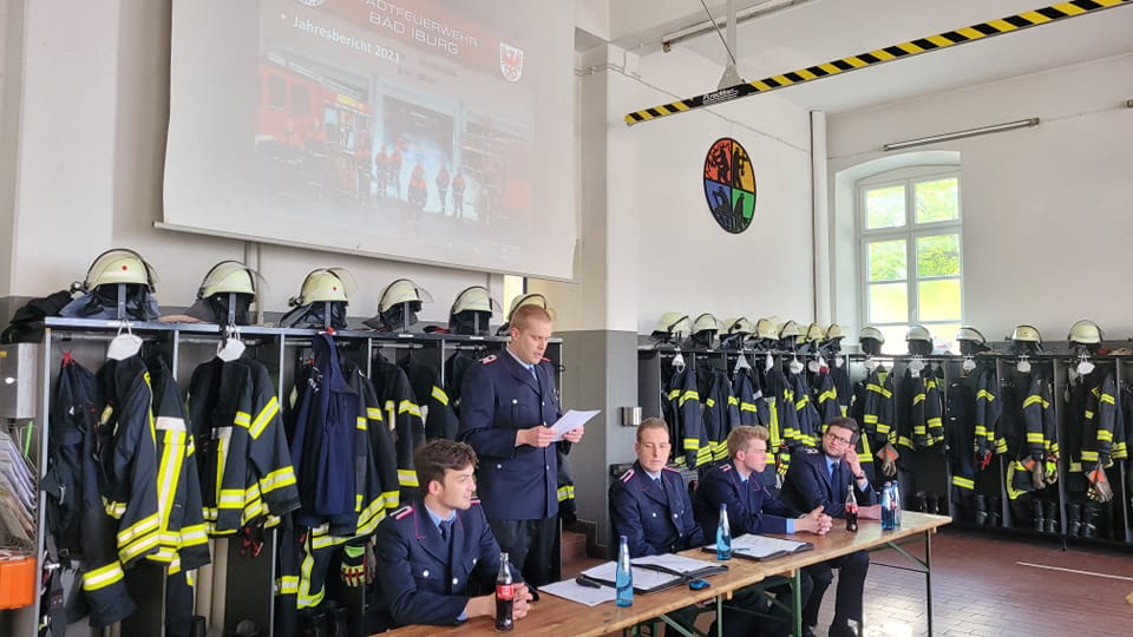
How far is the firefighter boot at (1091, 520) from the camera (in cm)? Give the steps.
Opposite edges: (1092, 502), (1088, 538)
Real span ~ 31.1 cm
Span in pixels = sqrt((1092 - 1088)**2 + (538 - 502)**2) = 36 px
Focal length ~ 840 px
Distance from the camera = focal length * real span / span in pixels = 840 * 31.1 / 36 = 725.7 cm
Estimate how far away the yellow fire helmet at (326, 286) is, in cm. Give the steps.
Opposite edges: (289, 299), (351, 296)
Real span ~ 32.9 cm
Span in pixels = sqrt((351 - 289)**2 + (299 - 296)**2) = 62 px
Distance from the camera = focal length * real span / span in pixels = 840 * 32.9 / 62 = 445.7 cm
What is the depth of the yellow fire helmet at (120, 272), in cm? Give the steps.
Opposite edges: (85, 275), (156, 277)
Real span ~ 30.0 cm
Span in pixels = sqrt((156 - 85)**2 + (277 - 275)**2) = 71 px
Distance from the camera = focal length * real span / span in pixels = 840 * 30.0 / 71 = 354.9 cm
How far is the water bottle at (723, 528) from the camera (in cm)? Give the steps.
Opposite edges: (723, 503), (723, 561)
Real span ~ 24.0 cm
Span in pixels = 561 - 503 = 58 px
Distance from the camera = focal length * real span / span in pixels = 840 * 24.0 / 58 = 347.6 cm
